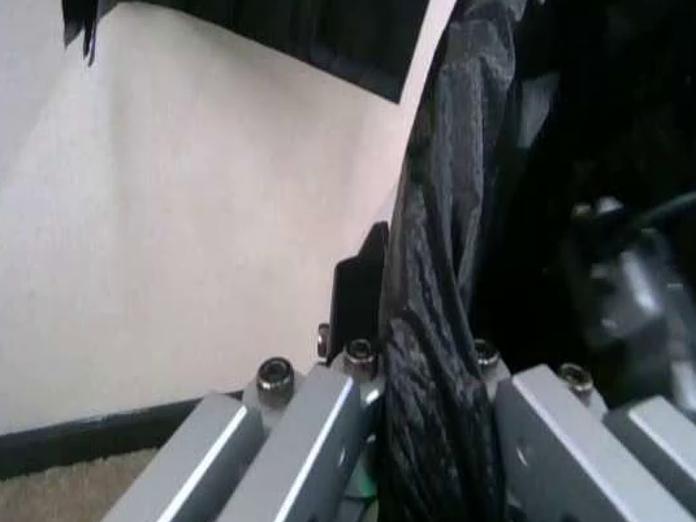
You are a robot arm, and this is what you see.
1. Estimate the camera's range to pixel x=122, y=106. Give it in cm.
about 34.4 cm
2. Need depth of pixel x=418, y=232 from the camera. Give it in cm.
about 9.5 cm
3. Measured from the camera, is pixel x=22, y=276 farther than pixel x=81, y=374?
no
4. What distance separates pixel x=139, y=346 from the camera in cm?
about 46.7 cm
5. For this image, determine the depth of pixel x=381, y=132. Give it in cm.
about 45.6 cm
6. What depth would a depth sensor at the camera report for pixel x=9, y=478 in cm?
about 46.9 cm
